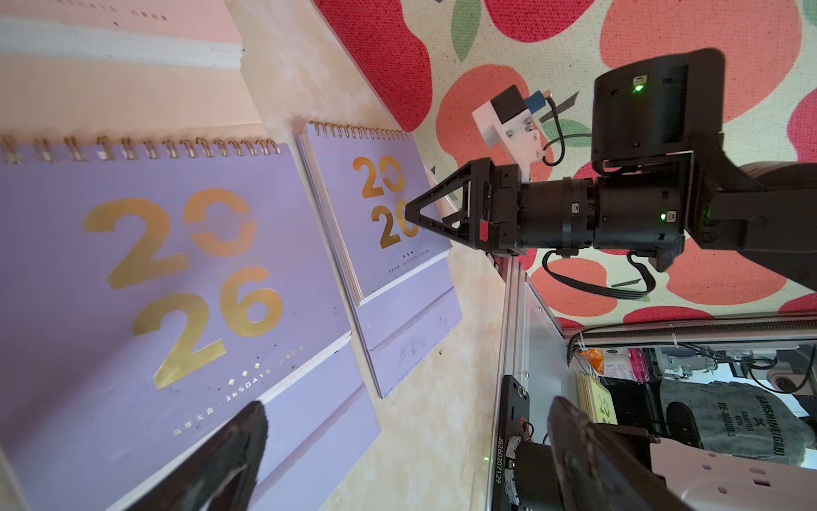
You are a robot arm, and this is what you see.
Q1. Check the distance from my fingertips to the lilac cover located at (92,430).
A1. About 13.4 centimetres.

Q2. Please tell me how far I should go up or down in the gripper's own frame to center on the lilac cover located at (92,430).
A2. Down by 2.9 centimetres.

